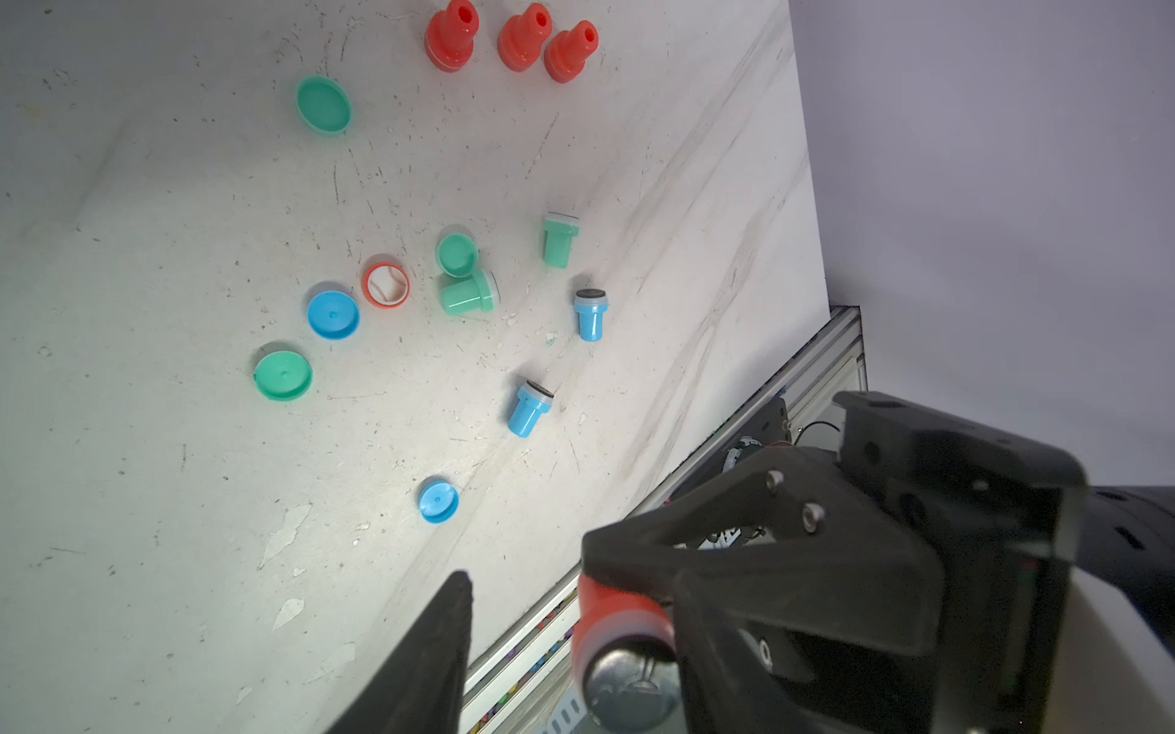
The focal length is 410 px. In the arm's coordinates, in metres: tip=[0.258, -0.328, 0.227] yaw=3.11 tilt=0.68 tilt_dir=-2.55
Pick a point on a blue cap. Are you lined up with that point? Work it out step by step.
Blue cap: at (332, 312)
Where the gripper would land if it went straight down: (401, 417)
Offset right in the image ≈ -0.036 m
Offset up in the image ≈ 0.063 m
Image right, in the arm's axes = (cos(yaw), sin(yaw)) = (cos(3.11), sin(3.11)) = (-1.000, 0.032)
Image up, in the arm's axes = (-sin(yaw), cos(yaw)) = (-0.032, -1.000)
Move = offset right * image right + offset up * image up = -0.036 * (-1.000, 0.032) + 0.063 * (-0.032, -1.000) = (0.034, -0.064) m
New position = tip + move = (0.258, -0.328) + (0.034, -0.064) = (0.292, -0.392) m
Distance to move = sqrt(0.034^2 + (-0.064)^2) = 0.072 m
Lined up (within 0.02 m)? 0.072 >= 0.02, so no
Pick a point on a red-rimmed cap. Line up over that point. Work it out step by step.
Red-rimmed cap: at (385, 279)
Where the gripper would land if it went straight down: (401, 417)
Offset right in the image ≈ -0.008 m
Offset up in the image ≈ 0.082 m
Image right, in the arm's axes = (cos(yaw), sin(yaw)) = (cos(3.11), sin(3.11)) = (-1.000, 0.032)
Image up, in the arm's axes = (-sin(yaw), cos(yaw)) = (-0.032, -1.000)
Move = offset right * image right + offset up * image up = -0.008 * (-1.000, 0.032) + 0.082 * (-0.032, -1.000) = (0.005, -0.082) m
New position = tip + move = (0.258, -0.328) + (0.005, -0.082) = (0.263, -0.410) m
Distance to move = sqrt(0.005^2 + (-0.082)^2) = 0.082 m
Lined up to begin with (within 0.02 m)? 0.082 >= 0.02, so no
